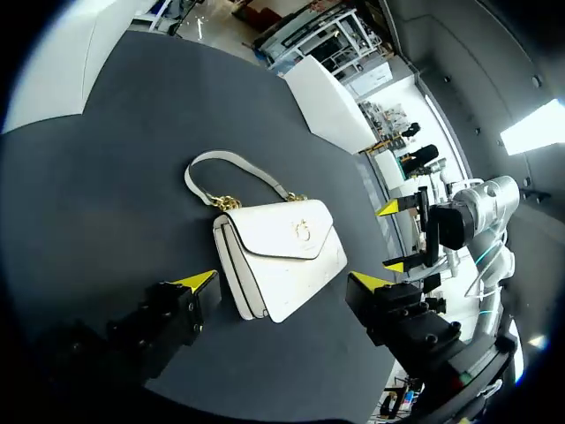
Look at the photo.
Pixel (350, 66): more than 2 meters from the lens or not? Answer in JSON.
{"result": true}
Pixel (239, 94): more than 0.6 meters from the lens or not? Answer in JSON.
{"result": false}
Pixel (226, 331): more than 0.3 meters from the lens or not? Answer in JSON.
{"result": false}
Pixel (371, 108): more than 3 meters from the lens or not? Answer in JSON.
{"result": true}
